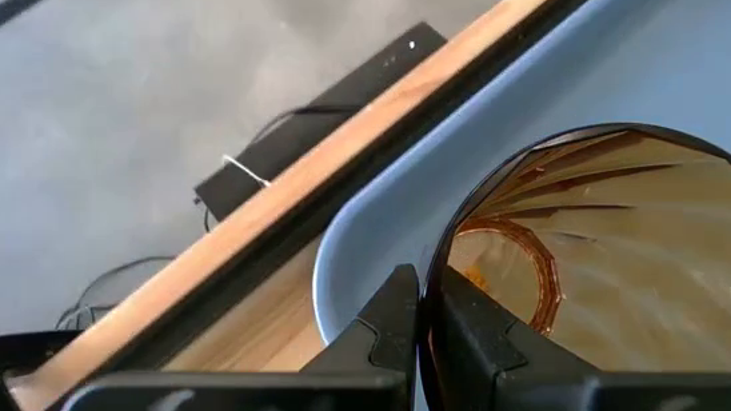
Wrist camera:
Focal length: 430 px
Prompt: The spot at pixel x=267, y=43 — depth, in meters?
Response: 1.236 meters

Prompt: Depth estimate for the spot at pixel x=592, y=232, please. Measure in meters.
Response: 0.123 meters

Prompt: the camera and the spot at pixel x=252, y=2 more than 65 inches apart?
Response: no

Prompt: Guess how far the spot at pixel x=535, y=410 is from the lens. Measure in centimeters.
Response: 4.6 centimeters

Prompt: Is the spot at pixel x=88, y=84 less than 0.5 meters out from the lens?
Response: no

